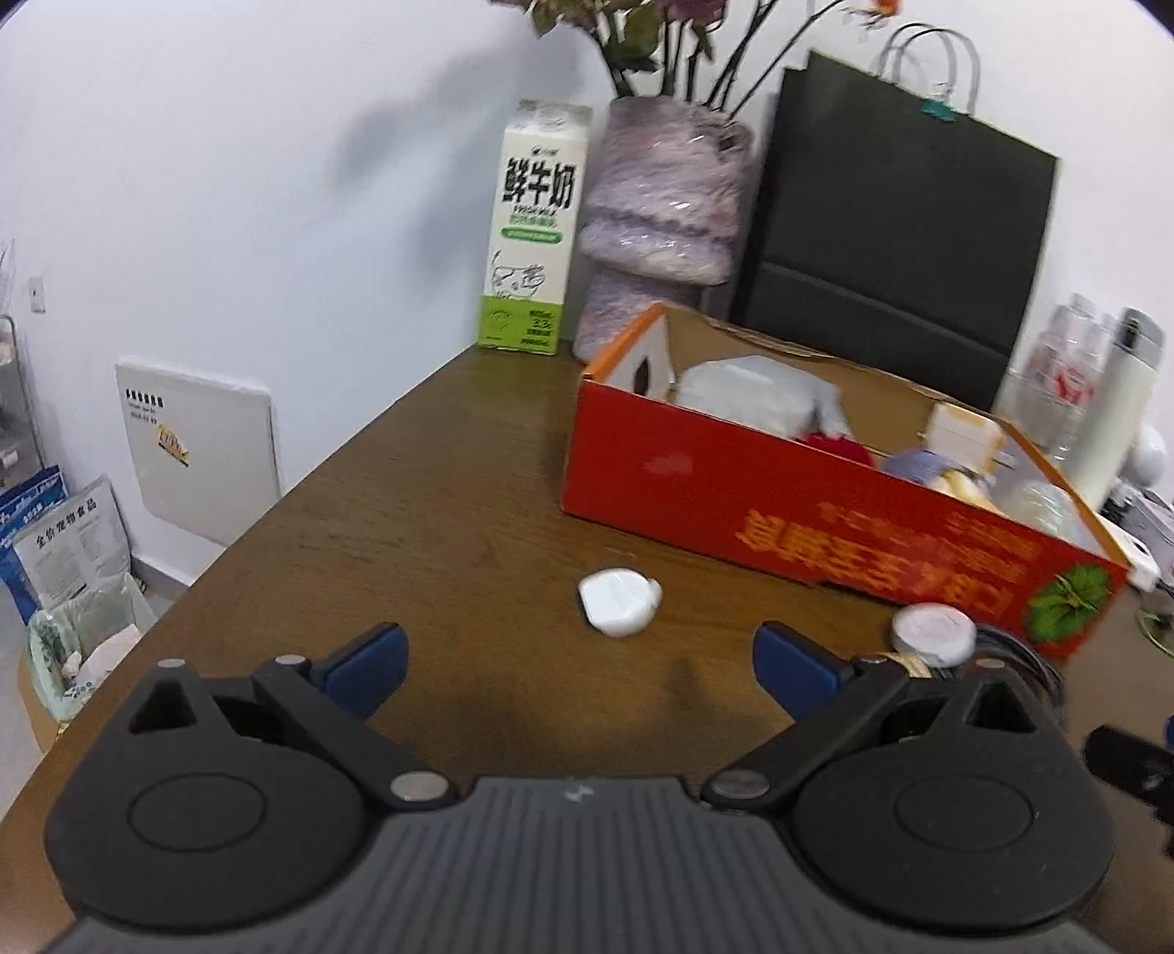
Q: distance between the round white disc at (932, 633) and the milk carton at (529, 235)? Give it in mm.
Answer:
Around 416 mm
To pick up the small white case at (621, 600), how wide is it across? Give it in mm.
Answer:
Around 32 mm
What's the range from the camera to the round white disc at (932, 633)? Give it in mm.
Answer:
Around 211 mm
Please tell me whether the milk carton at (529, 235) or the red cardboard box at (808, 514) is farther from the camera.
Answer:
The milk carton
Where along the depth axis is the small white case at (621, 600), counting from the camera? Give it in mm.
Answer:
Around 209 mm
